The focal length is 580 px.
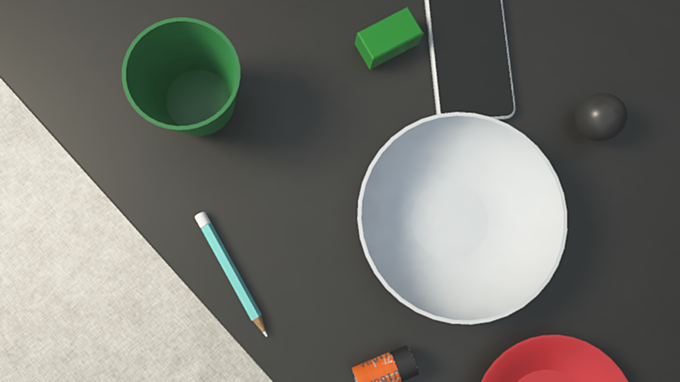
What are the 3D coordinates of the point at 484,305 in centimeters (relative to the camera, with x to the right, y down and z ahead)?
(12.0, 9.5, 47.8)

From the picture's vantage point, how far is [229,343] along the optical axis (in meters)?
1.247

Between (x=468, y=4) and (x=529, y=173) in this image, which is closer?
(x=529, y=173)

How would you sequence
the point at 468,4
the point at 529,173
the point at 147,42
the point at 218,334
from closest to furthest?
the point at 147,42 → the point at 529,173 → the point at 468,4 → the point at 218,334

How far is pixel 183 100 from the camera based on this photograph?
0.511 meters

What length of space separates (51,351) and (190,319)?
0.297 meters

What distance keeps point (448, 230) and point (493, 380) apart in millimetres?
131

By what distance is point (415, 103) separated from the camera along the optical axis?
1.731 ft

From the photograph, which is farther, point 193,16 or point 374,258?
point 193,16

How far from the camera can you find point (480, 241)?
1.674 feet

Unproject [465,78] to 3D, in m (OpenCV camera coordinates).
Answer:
(0.114, -0.103, 0.525)

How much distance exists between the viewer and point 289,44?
0.528m

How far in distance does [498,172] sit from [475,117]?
6.2cm

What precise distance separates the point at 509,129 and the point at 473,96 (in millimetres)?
59

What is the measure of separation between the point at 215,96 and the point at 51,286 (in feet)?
3.064

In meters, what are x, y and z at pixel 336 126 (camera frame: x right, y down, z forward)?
(-0.003, -0.058, 0.520)

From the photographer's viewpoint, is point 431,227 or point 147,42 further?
point 431,227

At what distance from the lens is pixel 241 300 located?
0.488 metres

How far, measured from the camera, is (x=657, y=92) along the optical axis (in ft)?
1.784

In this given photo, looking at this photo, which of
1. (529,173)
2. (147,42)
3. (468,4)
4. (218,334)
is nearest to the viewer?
(147,42)

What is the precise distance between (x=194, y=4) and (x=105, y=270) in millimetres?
885

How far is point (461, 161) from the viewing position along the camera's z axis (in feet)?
1.687

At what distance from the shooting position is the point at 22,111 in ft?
4.217
